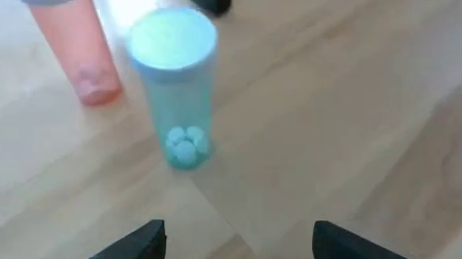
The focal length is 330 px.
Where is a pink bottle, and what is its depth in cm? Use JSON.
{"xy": [63, 11], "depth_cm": 11.5}
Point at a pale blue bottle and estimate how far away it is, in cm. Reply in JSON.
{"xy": [171, 37], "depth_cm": 9.9}
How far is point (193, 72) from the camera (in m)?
0.097
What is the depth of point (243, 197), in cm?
13.7
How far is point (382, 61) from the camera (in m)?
0.174
